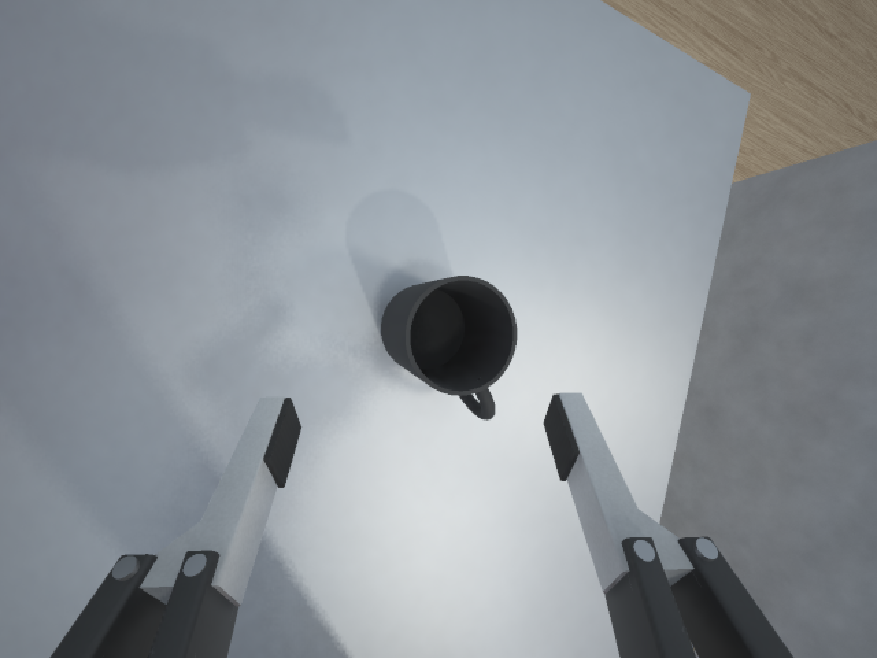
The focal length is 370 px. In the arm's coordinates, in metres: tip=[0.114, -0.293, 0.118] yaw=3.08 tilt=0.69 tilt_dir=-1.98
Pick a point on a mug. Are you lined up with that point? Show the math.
Mug: at (452, 337)
Going straight down, the gripper lands at: (361, 350)
Offset right in the picture ≈ 0.079 m
Offset up in the picture ≈ 0.008 m
Picture right, in the arm's axes = (cos(yaw), sin(yaw)) = (cos(3.08), sin(3.08)) = (-0.998, 0.062)
Picture up, in the arm's axes = (-sin(yaw), cos(yaw)) = (-0.062, -0.998)
Move = offset right * picture right + offset up * picture up = 0.079 * (-0.998, 0.062) + 0.008 * (-0.062, -0.998) = (-0.079, -0.003) m
Target = tip + move = (0.114, -0.293) + (-0.079, -0.003) = (0.035, -0.296) m
Distance to move = sqrt((-0.079)^2 + (-0.003)^2) = 0.079 m
Lined up (within 0.02 m)? 0.079 >= 0.02, so no
